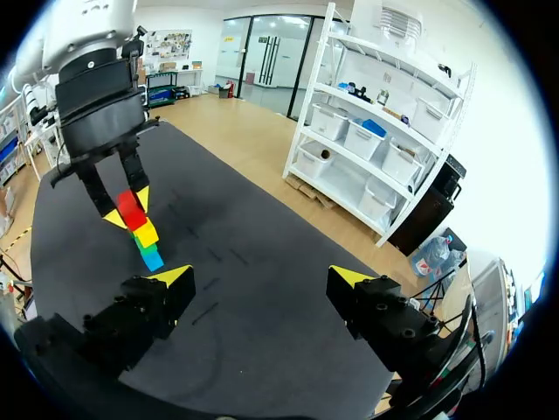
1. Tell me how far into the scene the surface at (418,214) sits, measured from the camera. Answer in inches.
About 44 in.
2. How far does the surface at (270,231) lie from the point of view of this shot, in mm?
The surface at (270,231) sits about 391 mm away.
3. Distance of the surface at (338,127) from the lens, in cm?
The camera is 123 cm from the surface at (338,127).
